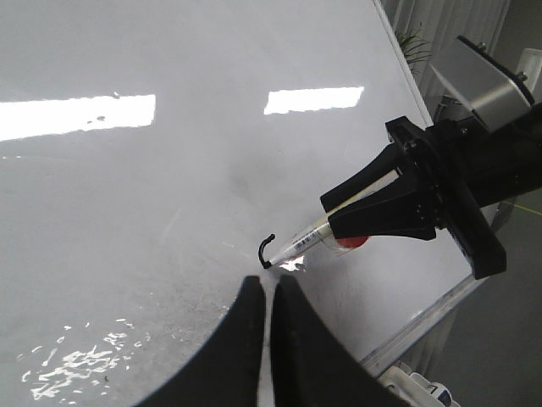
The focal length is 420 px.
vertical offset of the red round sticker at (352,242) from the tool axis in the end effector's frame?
Down by 3.2 inches

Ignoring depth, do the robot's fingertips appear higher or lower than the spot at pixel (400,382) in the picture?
Higher

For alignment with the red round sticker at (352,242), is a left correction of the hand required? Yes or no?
No

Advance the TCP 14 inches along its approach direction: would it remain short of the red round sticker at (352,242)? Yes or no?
No

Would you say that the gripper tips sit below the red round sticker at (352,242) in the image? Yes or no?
Yes

